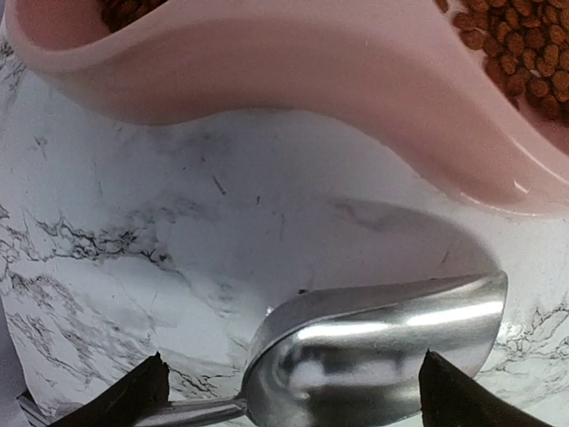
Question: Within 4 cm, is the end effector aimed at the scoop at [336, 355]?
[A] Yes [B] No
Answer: A

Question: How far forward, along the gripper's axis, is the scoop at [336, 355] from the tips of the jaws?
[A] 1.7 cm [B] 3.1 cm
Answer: A

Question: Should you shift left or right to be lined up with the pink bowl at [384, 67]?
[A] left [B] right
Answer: B

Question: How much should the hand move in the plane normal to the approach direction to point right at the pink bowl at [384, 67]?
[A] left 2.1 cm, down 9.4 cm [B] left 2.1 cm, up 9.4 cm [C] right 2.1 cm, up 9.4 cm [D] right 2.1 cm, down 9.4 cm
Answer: C

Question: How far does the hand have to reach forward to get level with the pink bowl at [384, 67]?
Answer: 0.8 cm

